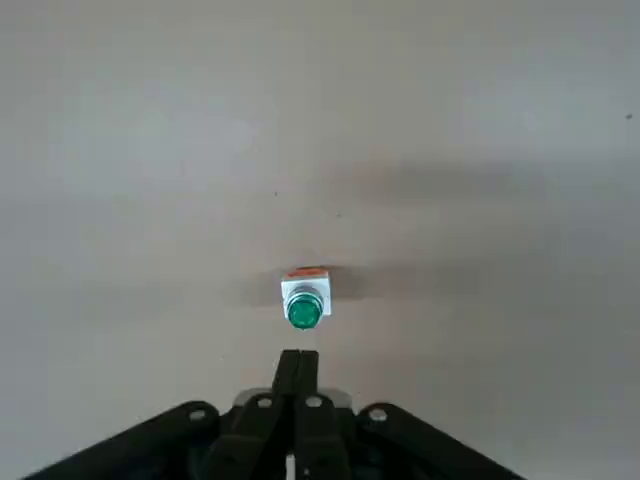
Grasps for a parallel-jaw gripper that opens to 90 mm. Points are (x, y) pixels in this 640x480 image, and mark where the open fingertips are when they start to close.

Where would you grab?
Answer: [[290, 338], [320, 258]]

